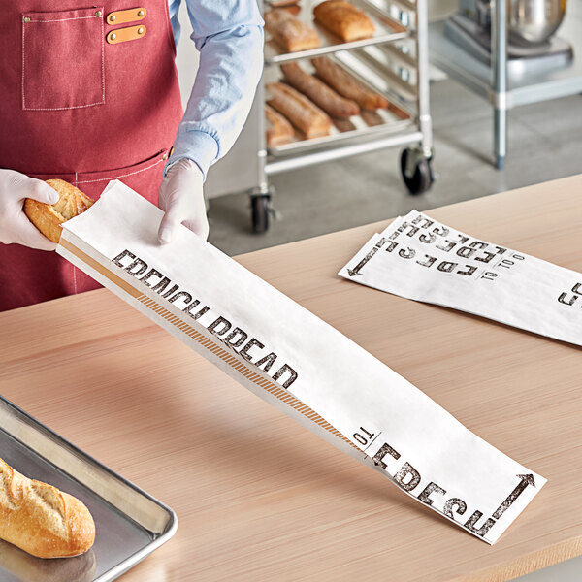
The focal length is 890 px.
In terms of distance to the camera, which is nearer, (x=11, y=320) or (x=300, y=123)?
(x=11, y=320)

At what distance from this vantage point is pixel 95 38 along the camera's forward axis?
4.82ft

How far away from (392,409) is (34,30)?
878mm

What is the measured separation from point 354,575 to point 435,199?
2.60 m

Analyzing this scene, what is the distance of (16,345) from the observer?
3.93ft

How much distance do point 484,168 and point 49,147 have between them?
7.71 feet

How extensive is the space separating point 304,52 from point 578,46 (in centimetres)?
140

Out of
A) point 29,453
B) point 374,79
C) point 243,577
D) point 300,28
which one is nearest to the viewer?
point 243,577

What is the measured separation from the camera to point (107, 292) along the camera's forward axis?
4.24 feet

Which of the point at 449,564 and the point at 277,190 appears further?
the point at 277,190

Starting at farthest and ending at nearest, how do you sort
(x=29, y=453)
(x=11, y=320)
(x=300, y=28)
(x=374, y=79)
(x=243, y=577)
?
(x=374, y=79) → (x=300, y=28) → (x=11, y=320) → (x=29, y=453) → (x=243, y=577)

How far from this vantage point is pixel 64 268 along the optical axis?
1.60 metres

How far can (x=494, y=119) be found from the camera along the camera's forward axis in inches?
140

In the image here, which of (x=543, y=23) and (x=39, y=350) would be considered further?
(x=543, y=23)

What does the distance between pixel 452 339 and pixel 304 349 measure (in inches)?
9.3

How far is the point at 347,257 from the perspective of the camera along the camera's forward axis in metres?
1.34

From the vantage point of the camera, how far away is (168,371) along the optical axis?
1.15 metres

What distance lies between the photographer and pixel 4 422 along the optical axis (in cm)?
104

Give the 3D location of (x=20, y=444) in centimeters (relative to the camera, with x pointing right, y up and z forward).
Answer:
(-31, -18, 102)

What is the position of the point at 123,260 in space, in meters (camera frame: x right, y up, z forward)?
(-0.21, 0.04, 1.08)

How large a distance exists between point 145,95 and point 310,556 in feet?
3.12

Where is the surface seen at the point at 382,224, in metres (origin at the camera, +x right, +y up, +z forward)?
(0.15, 0.11, 1.42)

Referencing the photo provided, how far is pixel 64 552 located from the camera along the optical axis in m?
0.86
